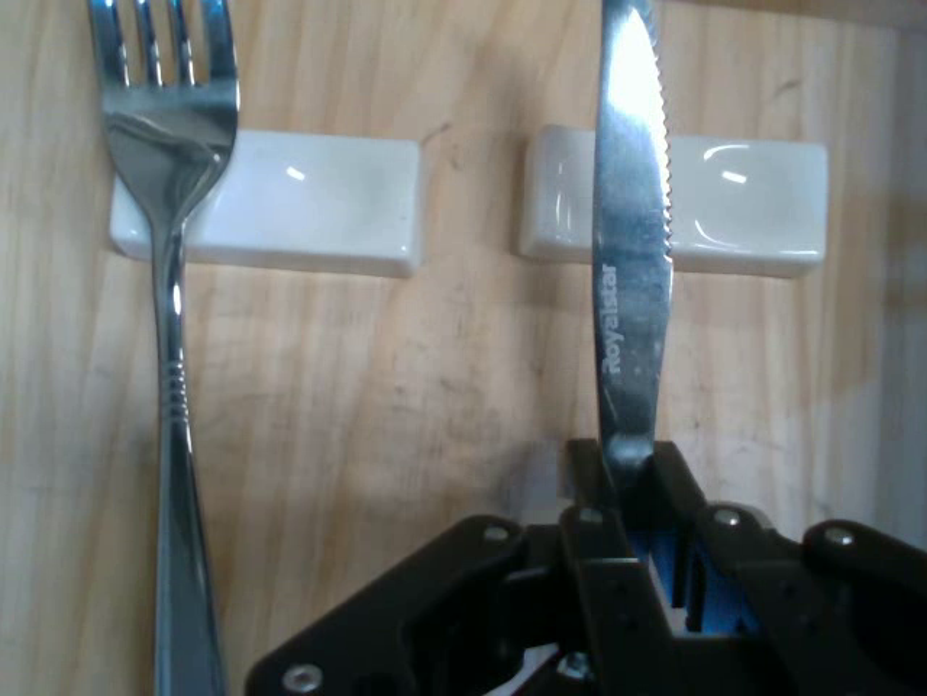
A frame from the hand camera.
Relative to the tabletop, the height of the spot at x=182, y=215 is 1.9 cm.
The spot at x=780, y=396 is 0.0 cm above the tabletop.
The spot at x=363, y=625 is 11.5 cm above the tabletop.
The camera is 23.0 cm above the tabletop.
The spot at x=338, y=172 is 1.6 cm above the tabletop.
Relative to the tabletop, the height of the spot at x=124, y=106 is 2.3 cm.
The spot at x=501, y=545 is 9.4 cm above the tabletop.
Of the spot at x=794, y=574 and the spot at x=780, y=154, the spot at x=780, y=154 is lower.
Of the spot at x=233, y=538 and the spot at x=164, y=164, the spot at x=233, y=538 is lower.
